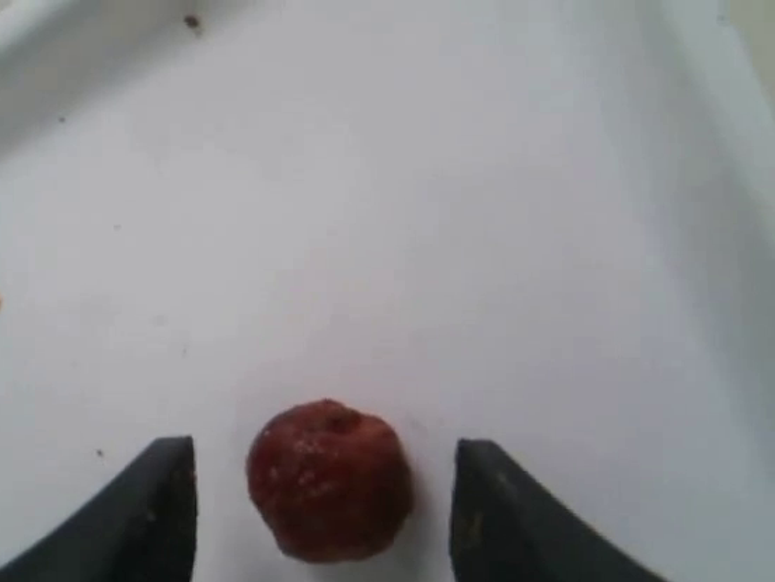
Query: Does the reddish crumb located at (331, 483) have a width larger than 5 centimeters? True or false?
Result: false
Query: Could you estimate how far the white tray located at (484, 218) is from the camera?
Result: about 12.1 centimeters
Query: What's the range from the camera to the reddish crumb located at (331, 483)?
Result: about 11.4 centimeters
Query: I'm wondering how far the reddish crumb located at (331, 483) is from the white tray located at (484, 218).
Result: about 5.3 centimeters
